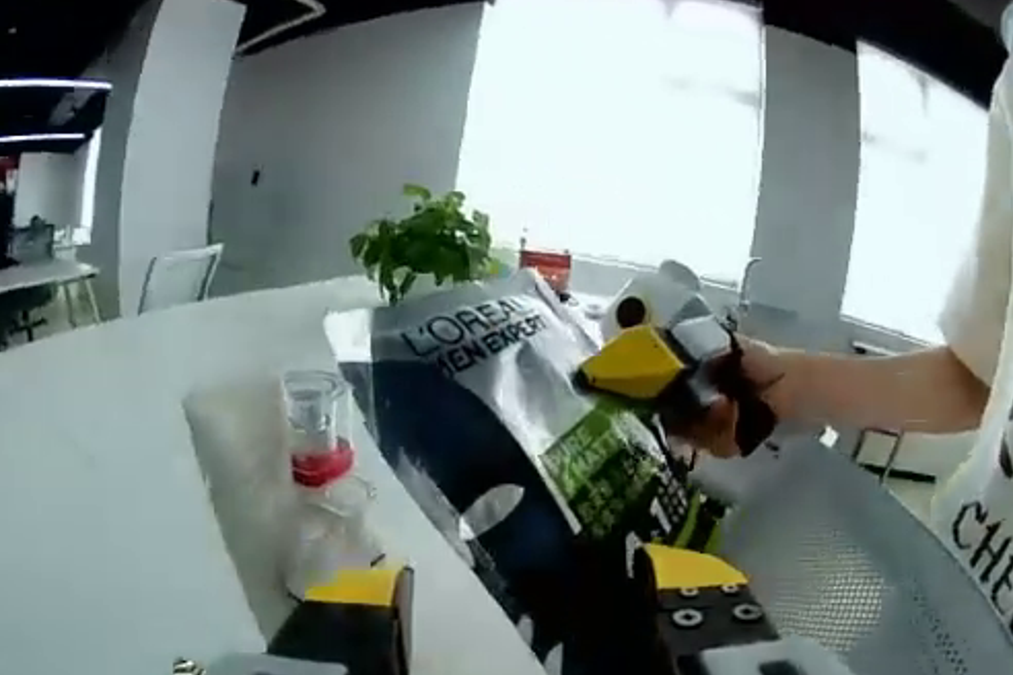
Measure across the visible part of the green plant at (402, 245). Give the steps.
Physical span ~ 37.0 cm
Endpoints: (355, 261), (486, 218)
Span in the image = sqrt((486 - 355)**2 + (261 - 218)**2) = 138 px
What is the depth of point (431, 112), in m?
2.443
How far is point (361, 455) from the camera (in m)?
0.439
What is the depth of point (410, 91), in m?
2.433
